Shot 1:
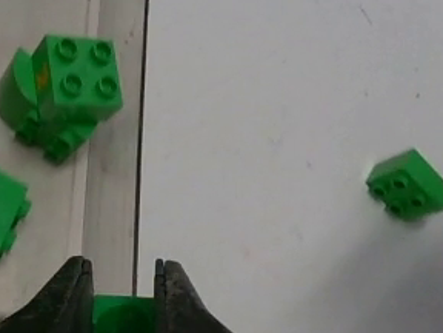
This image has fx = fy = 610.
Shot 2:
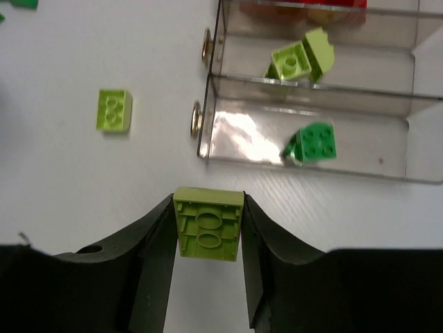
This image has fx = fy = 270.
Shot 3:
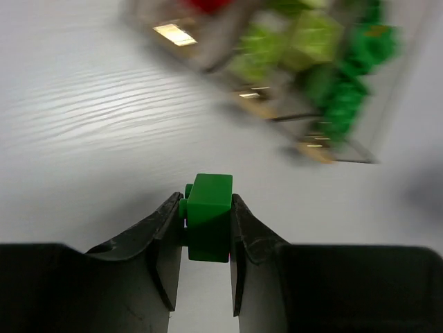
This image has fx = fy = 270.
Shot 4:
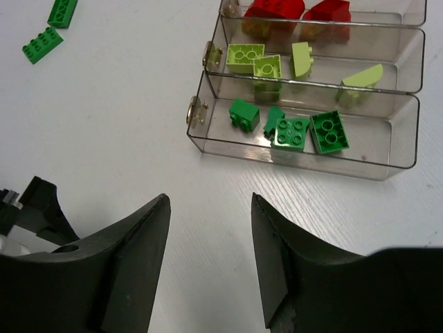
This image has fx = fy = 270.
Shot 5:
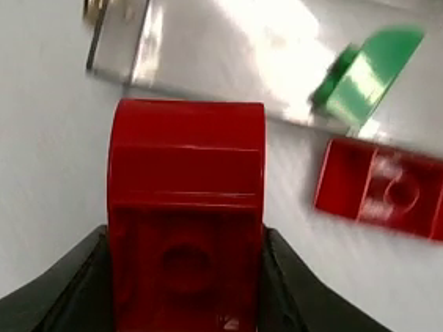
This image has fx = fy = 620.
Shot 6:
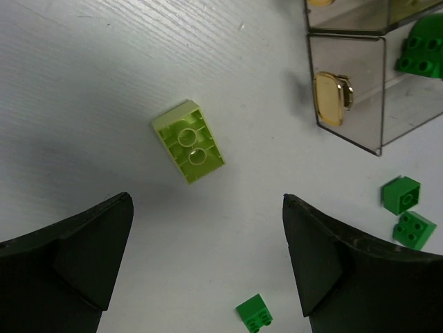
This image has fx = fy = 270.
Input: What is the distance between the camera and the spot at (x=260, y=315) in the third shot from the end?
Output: 29.2cm
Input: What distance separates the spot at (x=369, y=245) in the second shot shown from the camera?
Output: 29.4cm
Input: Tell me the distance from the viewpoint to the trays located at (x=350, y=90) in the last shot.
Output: 18.0cm
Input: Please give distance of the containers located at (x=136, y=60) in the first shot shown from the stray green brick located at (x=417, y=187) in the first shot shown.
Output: 20.1cm
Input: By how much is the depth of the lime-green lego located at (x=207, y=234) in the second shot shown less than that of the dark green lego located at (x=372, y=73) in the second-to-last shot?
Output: 10.7cm
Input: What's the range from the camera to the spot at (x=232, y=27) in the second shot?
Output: 31.0cm
